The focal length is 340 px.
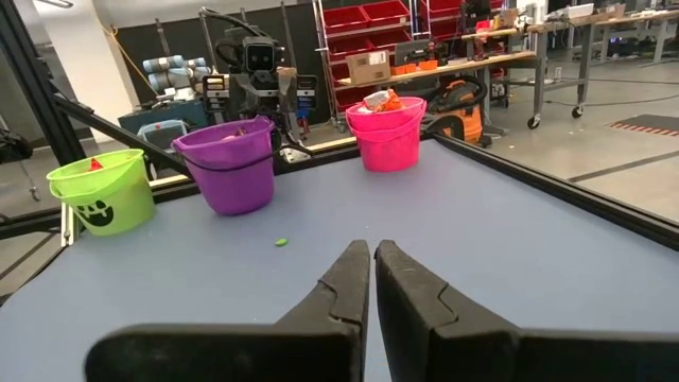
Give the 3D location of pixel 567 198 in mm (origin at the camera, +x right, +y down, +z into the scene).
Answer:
(299, 9, 452)

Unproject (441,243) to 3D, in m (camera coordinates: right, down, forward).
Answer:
(0.120, 0.061, 0.411)

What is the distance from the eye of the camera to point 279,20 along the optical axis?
3.866 m

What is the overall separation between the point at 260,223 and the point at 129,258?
19.1cm

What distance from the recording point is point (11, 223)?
66.5 centimetres

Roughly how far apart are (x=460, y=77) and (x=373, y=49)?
4.585 feet

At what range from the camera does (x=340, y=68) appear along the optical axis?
381.3 cm

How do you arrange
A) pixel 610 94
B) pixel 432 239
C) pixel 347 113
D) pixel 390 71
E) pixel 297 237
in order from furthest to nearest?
pixel 610 94 > pixel 390 71 > pixel 347 113 > pixel 297 237 > pixel 432 239

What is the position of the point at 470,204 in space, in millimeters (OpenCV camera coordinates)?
(184, 17, 489)

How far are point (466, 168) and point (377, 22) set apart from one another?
404.4 centimetres

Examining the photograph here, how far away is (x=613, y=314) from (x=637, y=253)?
0.104 m

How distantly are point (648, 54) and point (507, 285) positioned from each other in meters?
7.098

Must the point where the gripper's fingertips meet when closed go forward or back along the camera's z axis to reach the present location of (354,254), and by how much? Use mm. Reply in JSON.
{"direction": "back", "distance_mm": 18}

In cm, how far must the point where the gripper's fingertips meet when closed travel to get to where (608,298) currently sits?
29.8

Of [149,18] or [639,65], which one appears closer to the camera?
[149,18]

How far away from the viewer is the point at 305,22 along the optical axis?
3.928 meters

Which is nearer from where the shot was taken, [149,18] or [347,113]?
[347,113]

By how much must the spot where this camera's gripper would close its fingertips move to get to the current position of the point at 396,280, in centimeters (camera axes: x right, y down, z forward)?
(0.2, 0.2, -3.0)

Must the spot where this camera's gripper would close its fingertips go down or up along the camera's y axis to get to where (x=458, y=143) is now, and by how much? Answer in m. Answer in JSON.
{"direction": "up", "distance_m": 0.116}

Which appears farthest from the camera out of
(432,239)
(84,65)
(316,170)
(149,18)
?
(149,18)

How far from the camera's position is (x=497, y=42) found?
3607mm

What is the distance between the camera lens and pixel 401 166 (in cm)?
64.9

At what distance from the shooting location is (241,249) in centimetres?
46.7

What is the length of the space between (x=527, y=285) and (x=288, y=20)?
4168 millimetres

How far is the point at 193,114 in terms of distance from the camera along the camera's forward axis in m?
2.502

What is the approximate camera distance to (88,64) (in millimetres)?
3258

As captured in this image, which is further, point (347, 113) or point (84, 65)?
point (84, 65)
